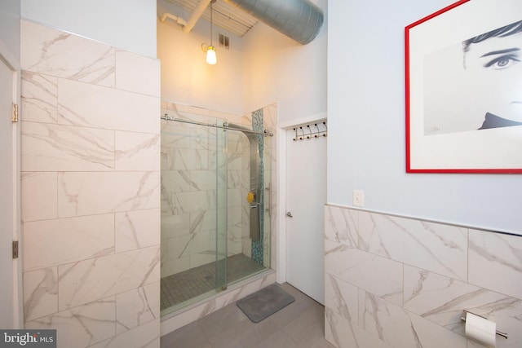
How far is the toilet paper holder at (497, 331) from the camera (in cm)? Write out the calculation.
Edge pixels: (460, 317), (508, 335)
Actual span ≈ 23.8 cm
Apparent span = √((508 − 460)² + (335 − 317)²) = 51 px
Focal length ≈ 190 px
Depth = focal length × actual span / apparent span = 190 × 23.8 / 51 = 88.7 cm
